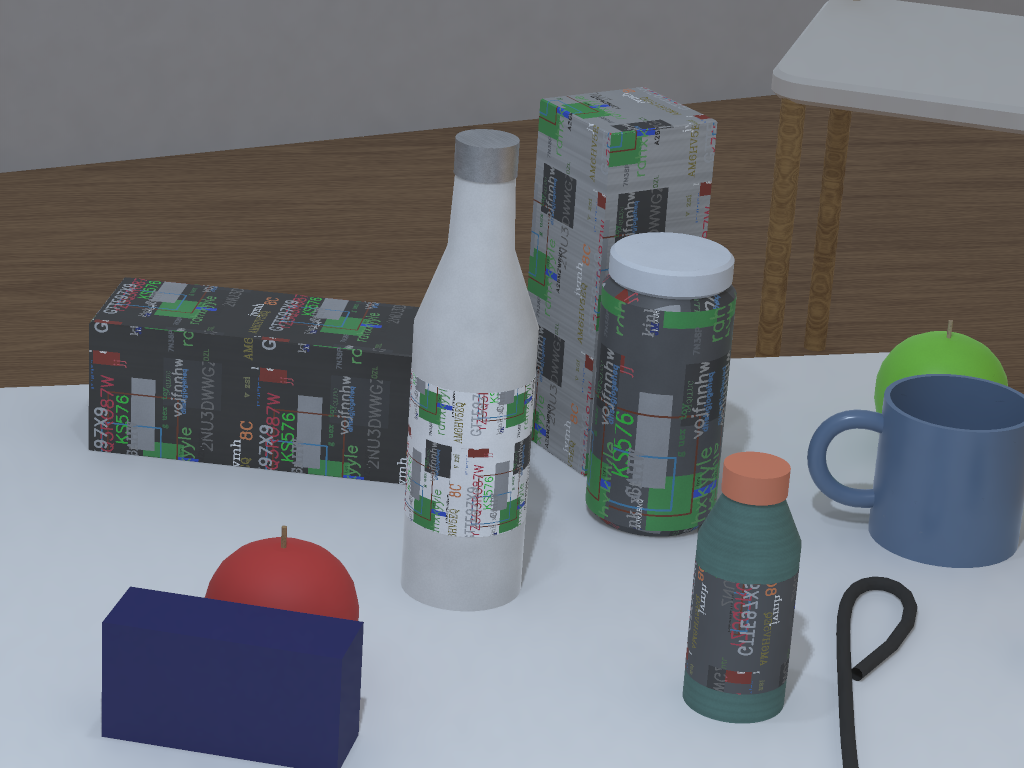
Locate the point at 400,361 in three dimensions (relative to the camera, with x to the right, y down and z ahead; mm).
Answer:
(-59, -12, 1455)

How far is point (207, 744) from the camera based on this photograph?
120.2cm

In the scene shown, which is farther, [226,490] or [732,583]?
[226,490]

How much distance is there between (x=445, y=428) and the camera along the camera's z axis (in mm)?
1313

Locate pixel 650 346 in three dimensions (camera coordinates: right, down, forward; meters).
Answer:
(0.070, -0.019, 1.395)

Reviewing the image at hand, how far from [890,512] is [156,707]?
16.85 inches

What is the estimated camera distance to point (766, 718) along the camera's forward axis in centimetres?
126.3

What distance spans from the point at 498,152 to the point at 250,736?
0.29 meters

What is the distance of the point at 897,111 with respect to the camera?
3004mm

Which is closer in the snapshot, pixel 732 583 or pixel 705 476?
pixel 732 583

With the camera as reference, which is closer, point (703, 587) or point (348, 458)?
point (703, 587)

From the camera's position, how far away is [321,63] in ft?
13.79

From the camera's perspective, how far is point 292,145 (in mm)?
4219

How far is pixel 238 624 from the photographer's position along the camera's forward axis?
3.927 feet

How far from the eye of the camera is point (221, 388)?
4.834 ft

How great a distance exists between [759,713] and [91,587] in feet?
1.09

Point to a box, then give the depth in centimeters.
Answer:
(252, 379), 146.9 centimeters

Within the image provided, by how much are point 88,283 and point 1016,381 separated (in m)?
1.20
